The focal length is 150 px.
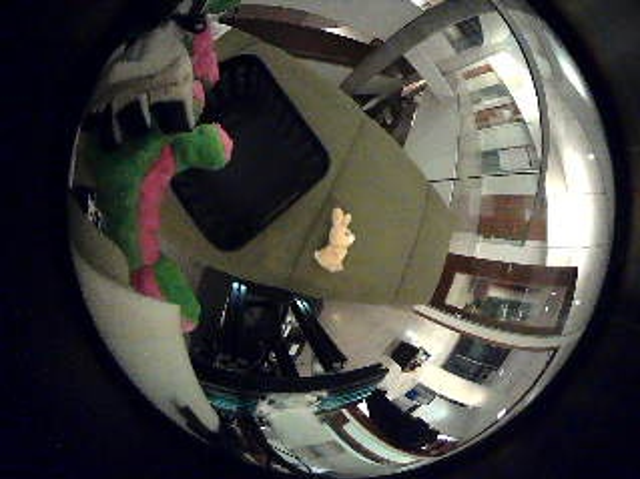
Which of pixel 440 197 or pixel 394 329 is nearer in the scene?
pixel 440 197

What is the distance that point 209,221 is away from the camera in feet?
0.95

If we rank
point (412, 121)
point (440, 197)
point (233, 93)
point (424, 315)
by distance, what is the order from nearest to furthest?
point (233, 93) < point (440, 197) < point (424, 315) < point (412, 121)

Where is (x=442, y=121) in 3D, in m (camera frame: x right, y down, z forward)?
(3.136, -2.899, 2.253)

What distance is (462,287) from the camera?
174.7cm

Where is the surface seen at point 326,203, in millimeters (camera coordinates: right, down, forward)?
(18, -115, 475)

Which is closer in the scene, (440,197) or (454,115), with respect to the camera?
(440,197)

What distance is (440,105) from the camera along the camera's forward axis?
235.3 cm

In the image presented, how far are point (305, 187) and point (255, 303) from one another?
1.635 ft

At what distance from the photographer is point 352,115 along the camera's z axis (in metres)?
0.44

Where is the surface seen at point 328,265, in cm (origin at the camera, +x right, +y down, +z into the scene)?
(2.3, 7.8, 45.0)

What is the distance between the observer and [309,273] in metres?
0.51

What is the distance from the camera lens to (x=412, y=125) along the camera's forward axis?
3203 mm

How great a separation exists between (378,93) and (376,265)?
5.79 metres

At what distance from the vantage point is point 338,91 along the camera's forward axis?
1.281ft

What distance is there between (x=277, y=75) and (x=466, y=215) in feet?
8.86

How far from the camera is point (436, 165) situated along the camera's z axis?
2.24 m

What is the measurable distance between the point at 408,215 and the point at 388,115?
5.18 metres

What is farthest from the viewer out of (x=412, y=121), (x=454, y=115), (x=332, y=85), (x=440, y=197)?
(x=412, y=121)

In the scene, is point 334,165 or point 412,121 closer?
point 334,165

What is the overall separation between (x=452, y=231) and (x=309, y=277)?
3.899 feet

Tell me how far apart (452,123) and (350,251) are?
14.114ft

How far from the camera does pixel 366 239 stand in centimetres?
57.0
